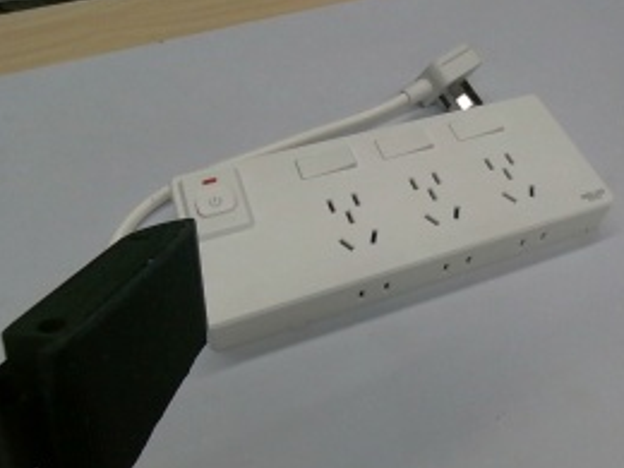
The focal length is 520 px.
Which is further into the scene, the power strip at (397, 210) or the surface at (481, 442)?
the power strip at (397, 210)
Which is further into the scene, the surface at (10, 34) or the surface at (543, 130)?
the surface at (10, 34)
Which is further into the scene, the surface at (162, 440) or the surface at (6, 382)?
the surface at (162, 440)
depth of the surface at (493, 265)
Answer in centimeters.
about 26.0 cm
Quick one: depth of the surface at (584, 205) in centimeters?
about 25.0 cm
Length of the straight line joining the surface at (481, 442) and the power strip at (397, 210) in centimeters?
about 11.3 cm
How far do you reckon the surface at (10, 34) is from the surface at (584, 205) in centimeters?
about 40.7 cm
